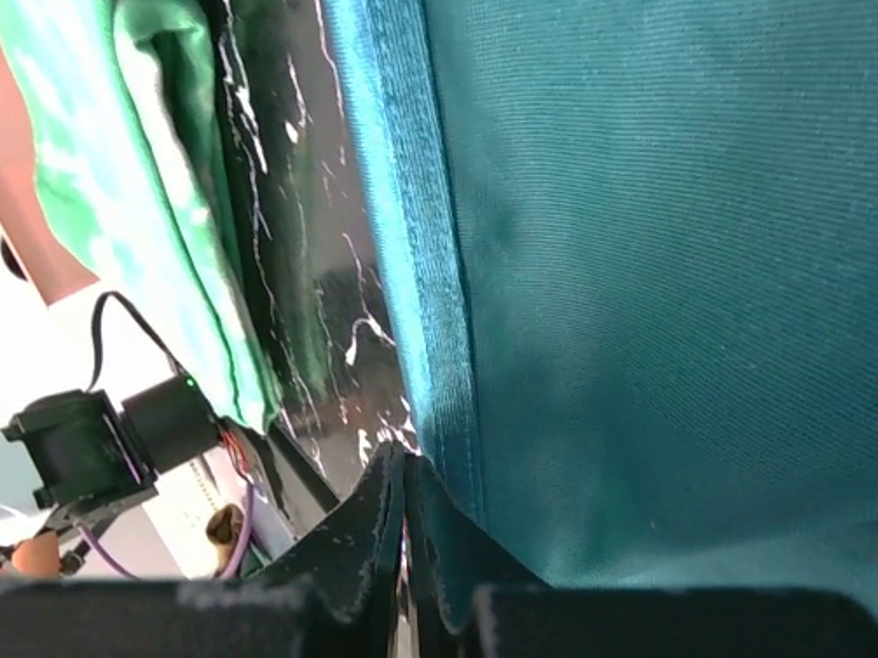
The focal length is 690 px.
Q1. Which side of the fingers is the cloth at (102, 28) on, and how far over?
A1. 83 millimetres left

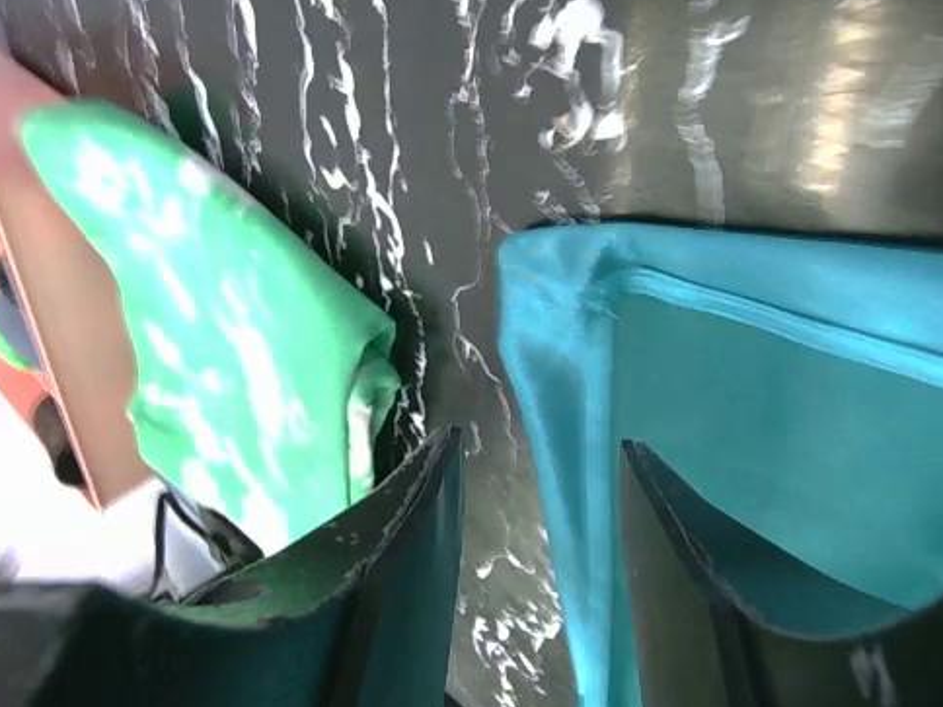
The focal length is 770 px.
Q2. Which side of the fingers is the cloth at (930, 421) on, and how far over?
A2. 99 millimetres right

